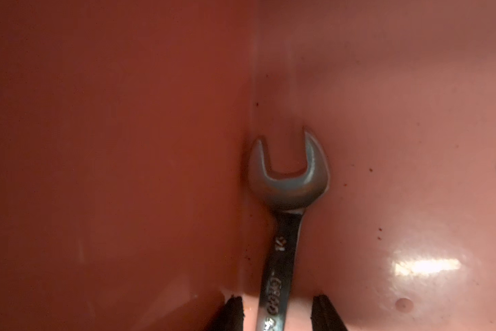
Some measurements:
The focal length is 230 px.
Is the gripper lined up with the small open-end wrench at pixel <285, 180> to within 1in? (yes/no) no
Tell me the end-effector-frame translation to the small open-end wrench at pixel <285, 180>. 0.1in right / 2.0in up / 0.4in forward
